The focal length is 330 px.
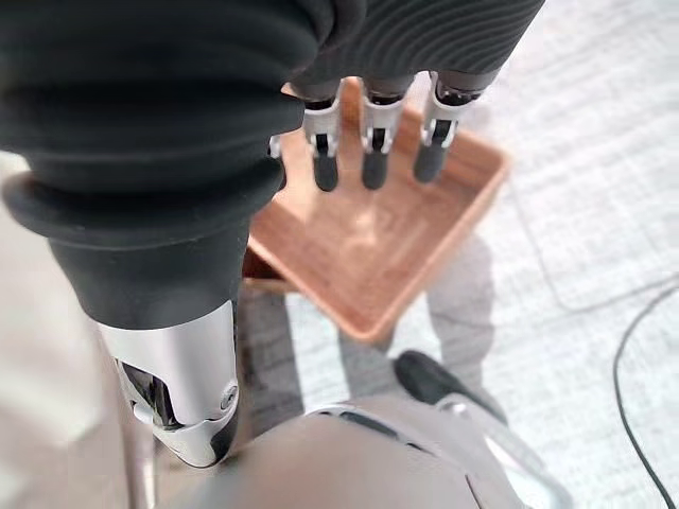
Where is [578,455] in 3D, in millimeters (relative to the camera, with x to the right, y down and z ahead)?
(370, 270, 491)

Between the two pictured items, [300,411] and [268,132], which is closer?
[268,132]

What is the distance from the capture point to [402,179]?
1.680 feet

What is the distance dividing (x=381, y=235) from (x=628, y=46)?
2.006 feet

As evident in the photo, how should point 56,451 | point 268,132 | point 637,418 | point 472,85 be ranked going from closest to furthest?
1. point 268,132
2. point 472,85
3. point 56,451
4. point 637,418

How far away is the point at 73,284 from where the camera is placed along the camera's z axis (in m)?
0.059

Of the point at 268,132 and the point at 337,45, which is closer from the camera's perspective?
the point at 268,132

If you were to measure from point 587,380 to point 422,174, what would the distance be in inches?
20.11

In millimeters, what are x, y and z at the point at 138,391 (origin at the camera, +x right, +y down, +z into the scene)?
(-41, 26, 73)

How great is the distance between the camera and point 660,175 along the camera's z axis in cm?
55.1

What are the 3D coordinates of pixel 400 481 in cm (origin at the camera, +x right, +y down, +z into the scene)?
(3.3, 9.2, 14.7)

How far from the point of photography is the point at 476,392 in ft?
1.779

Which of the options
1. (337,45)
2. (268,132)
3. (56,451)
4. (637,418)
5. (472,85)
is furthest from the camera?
(637,418)

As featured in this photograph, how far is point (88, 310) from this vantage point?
6.3 cm

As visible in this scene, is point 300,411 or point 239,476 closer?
point 239,476

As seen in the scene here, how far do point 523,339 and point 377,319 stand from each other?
264 mm

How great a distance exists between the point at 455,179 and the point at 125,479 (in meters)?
0.545

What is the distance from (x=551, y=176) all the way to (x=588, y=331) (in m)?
0.268

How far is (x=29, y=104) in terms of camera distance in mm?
38

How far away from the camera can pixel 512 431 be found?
51.8cm

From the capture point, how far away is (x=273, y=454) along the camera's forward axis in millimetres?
151

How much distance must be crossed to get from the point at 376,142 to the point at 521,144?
584mm

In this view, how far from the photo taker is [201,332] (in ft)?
0.224
